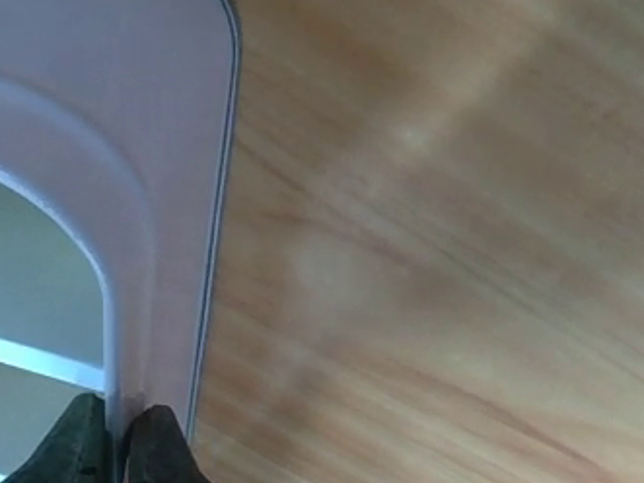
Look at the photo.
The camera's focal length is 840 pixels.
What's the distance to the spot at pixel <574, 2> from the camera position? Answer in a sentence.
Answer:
I'd estimate 12.1 centimeters.
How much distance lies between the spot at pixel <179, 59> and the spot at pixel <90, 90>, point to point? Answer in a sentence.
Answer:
The distance is about 2.0 centimeters.
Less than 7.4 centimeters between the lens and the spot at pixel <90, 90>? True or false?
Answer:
False
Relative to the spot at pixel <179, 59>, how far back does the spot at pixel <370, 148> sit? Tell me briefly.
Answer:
Around 2.5 centimeters deeper.
